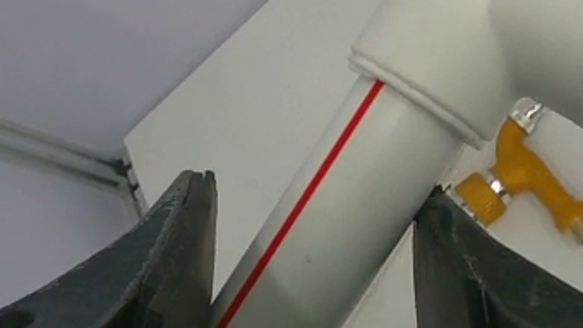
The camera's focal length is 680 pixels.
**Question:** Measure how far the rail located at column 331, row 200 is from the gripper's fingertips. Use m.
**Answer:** 0.028 m

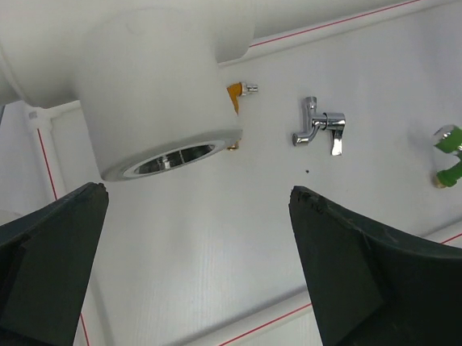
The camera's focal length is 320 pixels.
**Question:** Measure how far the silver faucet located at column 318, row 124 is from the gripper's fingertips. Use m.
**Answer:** 0.383 m

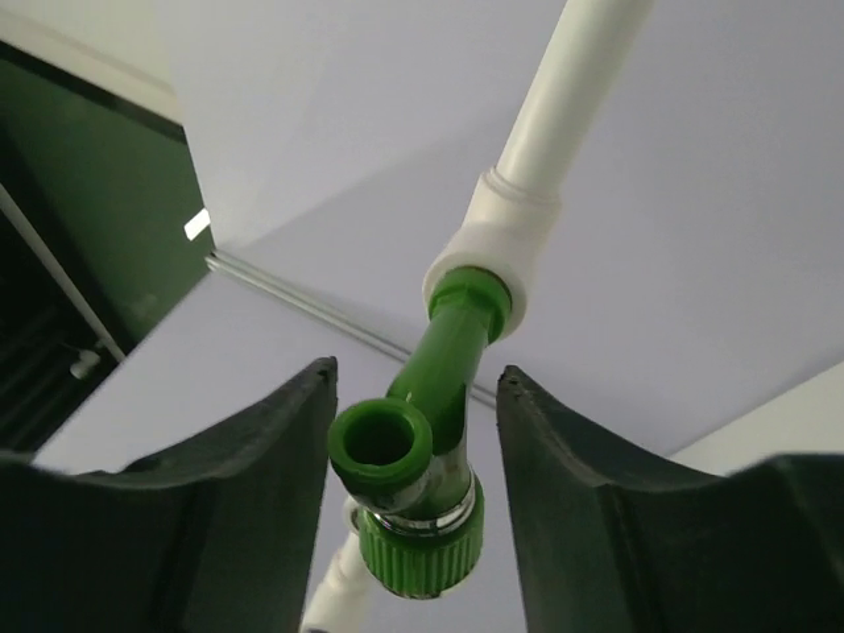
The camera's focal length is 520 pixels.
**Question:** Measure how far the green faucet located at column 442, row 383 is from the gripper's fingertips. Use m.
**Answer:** 0.021 m

